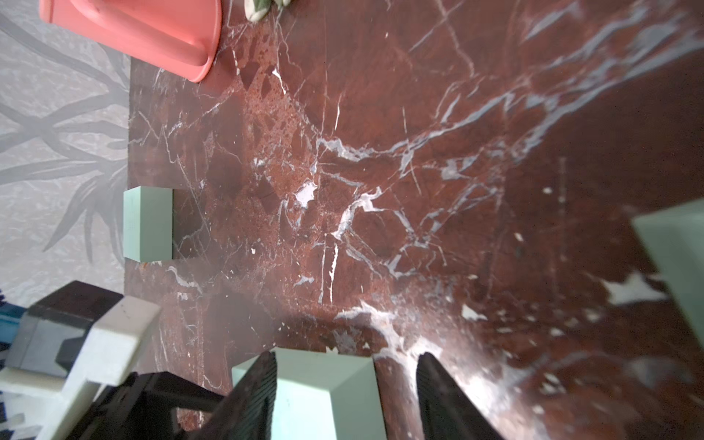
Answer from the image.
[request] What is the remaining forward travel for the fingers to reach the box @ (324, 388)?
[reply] 0.7 cm
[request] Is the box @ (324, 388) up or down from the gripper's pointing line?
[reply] down
